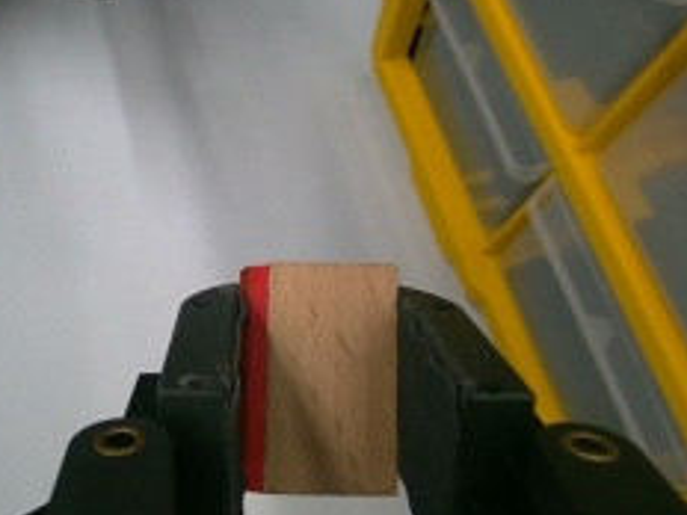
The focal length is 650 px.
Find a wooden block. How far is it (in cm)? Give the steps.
Pixel: (318, 332)
Edges: (318, 264), (318, 492)
Size in the image = 492 - 264 = 228 px
Real size ≈ 2.8 cm
Depth = focal length · real size / size in the image = 650 · 2.8 / 228 = 8.0 cm
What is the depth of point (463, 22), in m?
0.270
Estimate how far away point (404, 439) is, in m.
0.079
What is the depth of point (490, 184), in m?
0.305
